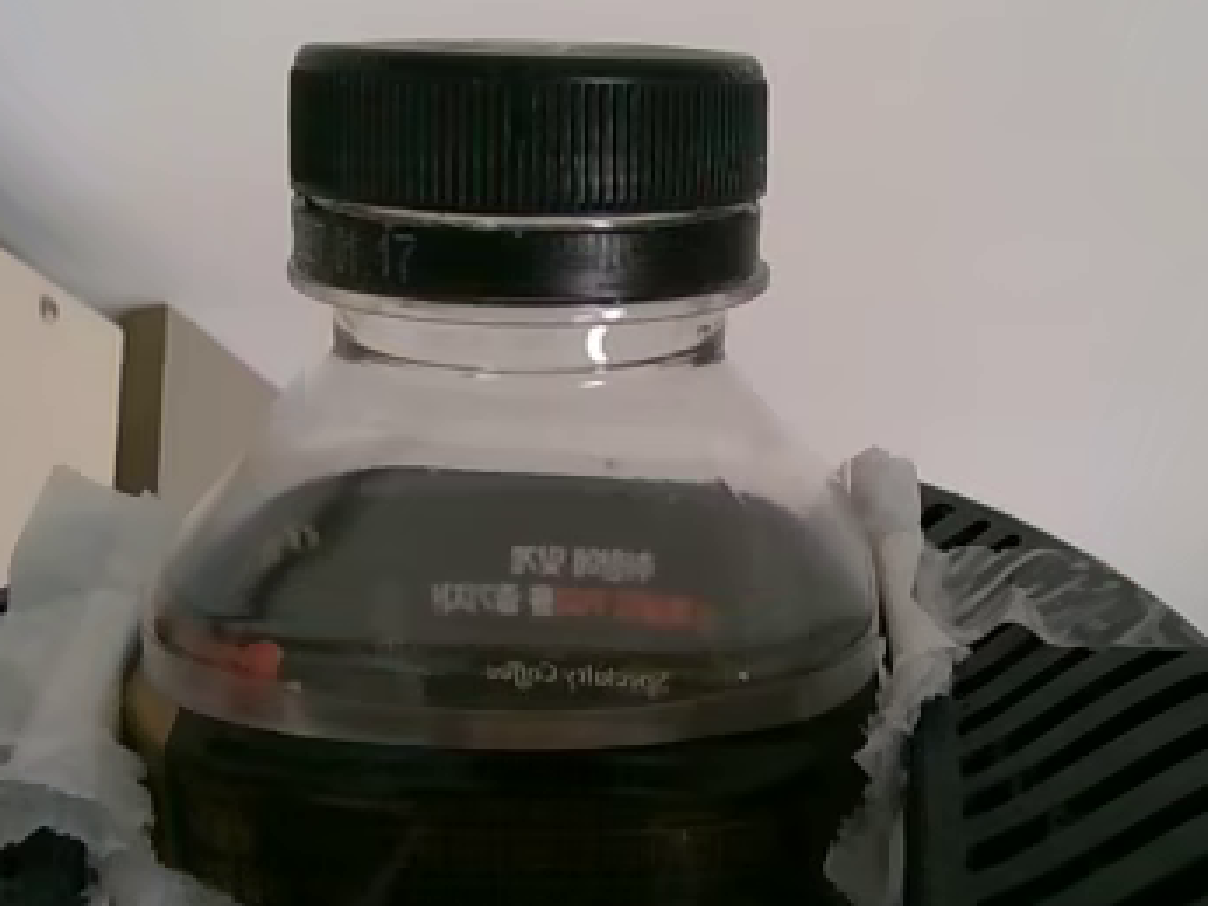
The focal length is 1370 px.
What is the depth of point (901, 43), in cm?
63.9
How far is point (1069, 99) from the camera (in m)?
0.677
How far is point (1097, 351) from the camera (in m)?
0.901
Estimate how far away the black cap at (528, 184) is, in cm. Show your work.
Physical span ≈ 1.8 cm
Endpoints: (528, 43), (528, 302)
Apparent span = 302 − 43 = 259 px
Depth = focal length × physical span / apparent span = 1370 × 1.8 / 259 = 9.5 cm
